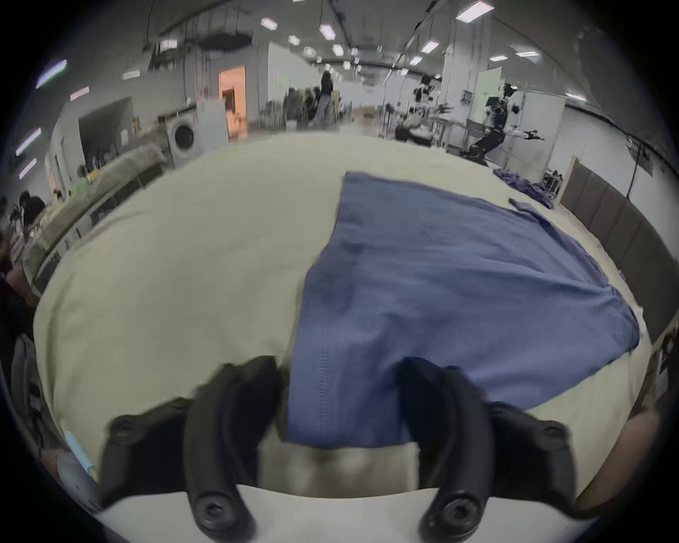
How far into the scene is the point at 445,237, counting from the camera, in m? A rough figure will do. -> roughly 0.20 m
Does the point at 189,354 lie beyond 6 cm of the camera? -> yep
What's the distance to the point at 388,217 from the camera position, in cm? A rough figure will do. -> roughly 22 cm
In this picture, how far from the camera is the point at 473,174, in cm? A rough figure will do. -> roughly 50 cm
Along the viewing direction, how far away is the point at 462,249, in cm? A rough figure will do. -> roughly 18 cm
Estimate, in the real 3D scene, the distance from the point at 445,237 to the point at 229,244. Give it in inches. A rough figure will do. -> roughly 9 in
